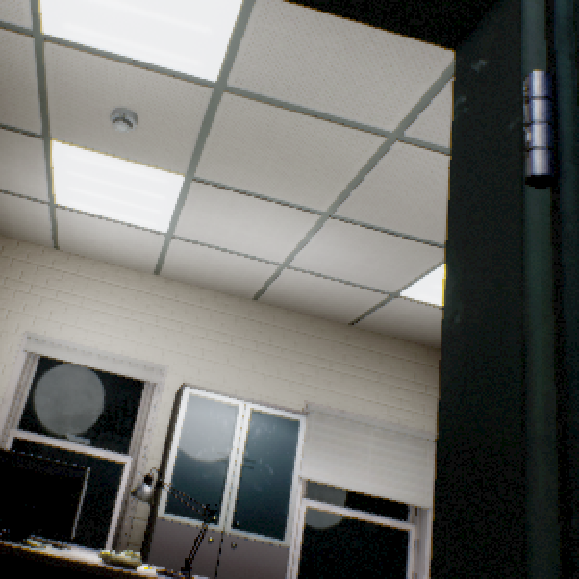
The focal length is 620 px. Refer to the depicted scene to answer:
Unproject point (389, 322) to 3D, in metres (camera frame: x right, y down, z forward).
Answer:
(0.91, 0.29, 6.15)

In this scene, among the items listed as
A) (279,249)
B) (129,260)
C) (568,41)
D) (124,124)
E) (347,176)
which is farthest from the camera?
(129,260)

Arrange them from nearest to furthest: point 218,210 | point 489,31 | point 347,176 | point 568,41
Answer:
point 568,41 < point 489,31 < point 347,176 < point 218,210

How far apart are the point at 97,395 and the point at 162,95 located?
3221mm

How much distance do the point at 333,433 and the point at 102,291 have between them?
2553 millimetres

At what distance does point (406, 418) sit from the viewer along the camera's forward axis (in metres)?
6.31

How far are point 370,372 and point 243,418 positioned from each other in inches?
64.4

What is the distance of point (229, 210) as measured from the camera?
14.8 feet

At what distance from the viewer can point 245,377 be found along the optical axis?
19.4 feet

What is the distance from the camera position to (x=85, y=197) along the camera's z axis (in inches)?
181

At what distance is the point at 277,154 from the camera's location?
12.4 ft

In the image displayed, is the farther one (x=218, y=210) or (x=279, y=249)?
(x=279, y=249)

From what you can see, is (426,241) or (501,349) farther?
(426,241)

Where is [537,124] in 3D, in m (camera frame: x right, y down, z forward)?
(0.34, -0.24, 0.93)

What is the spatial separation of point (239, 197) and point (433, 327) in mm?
2652

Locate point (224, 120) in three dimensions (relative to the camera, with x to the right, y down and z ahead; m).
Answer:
(-0.39, -0.99, 3.52)

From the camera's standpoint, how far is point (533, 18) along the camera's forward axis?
1055mm

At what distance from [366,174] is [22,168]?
8.19ft

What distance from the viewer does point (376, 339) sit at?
21.3ft

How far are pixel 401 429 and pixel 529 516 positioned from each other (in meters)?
5.55

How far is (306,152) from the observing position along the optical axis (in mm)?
3735

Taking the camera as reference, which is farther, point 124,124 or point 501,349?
point 124,124

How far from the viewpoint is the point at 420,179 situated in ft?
12.7
